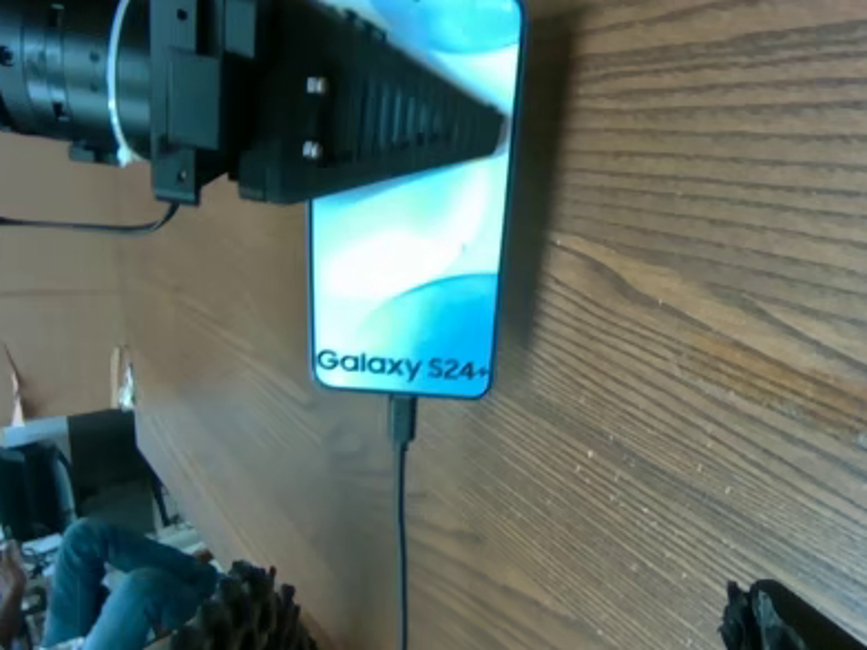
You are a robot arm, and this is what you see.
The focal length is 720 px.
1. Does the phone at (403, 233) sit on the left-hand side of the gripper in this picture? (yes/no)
Yes.
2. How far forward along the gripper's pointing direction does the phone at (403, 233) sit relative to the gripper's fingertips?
0.192 meters.
